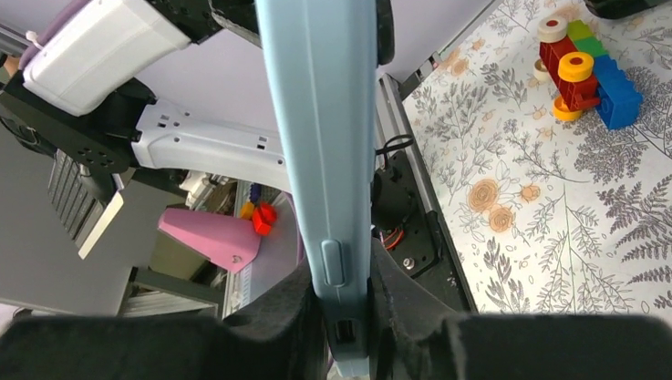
**What distance separates the spot at pixel [201, 141] from the camera?**
I'd say 41.6 cm.

**Need to know how much deeper the spot at pixel [224, 201] is than the spot at pixel [566, 189].**
About 97.8 cm further away.

**Could you estimate how far the spot at pixel [136, 248] is from the camera?**
Roughly 174.2 cm from the viewpoint.

**depth from camera for the spot at pixel [622, 95]**
Around 31.9 cm.

**As seen in the photo, which lies farther from the camera: the spot at pixel [84, 98] or the spot at pixel [142, 150]?**
The spot at pixel [142, 150] is deeper.

